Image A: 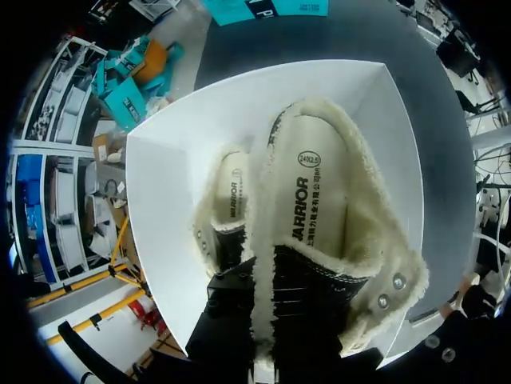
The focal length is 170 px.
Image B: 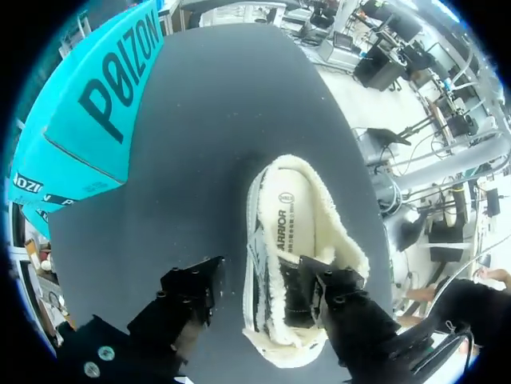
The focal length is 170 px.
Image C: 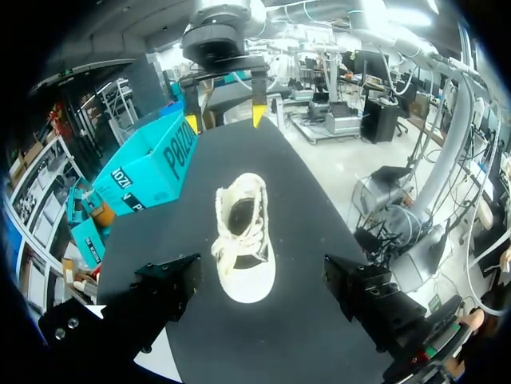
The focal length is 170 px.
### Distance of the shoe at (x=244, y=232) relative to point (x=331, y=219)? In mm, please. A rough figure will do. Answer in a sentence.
Measured in 3D, the distance from point (x=331, y=219) to the shoe at (x=244, y=232) is 193 millimetres.

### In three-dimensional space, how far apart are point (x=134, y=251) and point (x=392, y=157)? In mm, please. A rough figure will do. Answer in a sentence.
The estimated distance from point (x=392, y=157) to point (x=134, y=251) is 2377 millimetres.

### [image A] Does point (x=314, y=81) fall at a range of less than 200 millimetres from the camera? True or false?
true

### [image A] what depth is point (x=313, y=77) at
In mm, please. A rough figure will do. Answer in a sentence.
The camera is separated from point (x=313, y=77) by 123 millimetres.

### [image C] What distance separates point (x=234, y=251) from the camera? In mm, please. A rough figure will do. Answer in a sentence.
Seen from the camera, point (x=234, y=251) lies at a depth of 232 millimetres.

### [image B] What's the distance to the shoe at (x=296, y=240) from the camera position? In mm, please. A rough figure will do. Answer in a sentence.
The shoe at (x=296, y=240) appears at a camera distance of 177 millimetres.

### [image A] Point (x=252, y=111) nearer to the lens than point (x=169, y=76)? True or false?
true

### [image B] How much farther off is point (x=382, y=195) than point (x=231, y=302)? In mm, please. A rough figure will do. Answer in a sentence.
Compared with point (x=231, y=302), point (x=382, y=195) is farther from the lens by 656 millimetres.

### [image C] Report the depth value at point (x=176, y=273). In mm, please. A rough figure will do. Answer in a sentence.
Relative to the camera, point (x=176, y=273) sits at a depth of 70 millimetres.

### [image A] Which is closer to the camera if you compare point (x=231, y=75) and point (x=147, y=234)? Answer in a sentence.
Comparing how far point (x=231, y=75) and point (x=147, y=234) are from the camera, the nearer is point (x=147, y=234).

